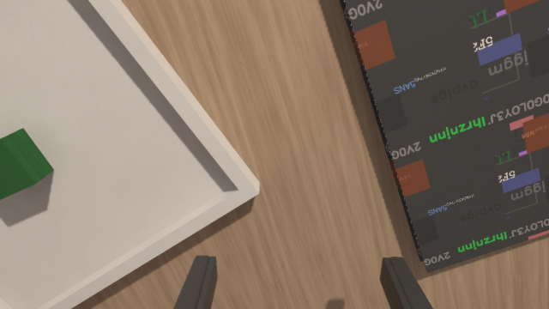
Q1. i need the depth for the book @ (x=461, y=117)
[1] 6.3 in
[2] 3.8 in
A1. 1

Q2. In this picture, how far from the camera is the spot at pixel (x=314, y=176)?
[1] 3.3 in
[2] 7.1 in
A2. 2

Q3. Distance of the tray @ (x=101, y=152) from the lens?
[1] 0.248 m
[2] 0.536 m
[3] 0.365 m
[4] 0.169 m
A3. 4

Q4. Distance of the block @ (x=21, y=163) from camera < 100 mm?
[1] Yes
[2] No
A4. 2

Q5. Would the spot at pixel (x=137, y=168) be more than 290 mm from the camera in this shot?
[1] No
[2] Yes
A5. 1

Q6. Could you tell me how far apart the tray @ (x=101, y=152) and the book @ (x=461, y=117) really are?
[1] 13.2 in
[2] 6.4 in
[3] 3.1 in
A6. 2

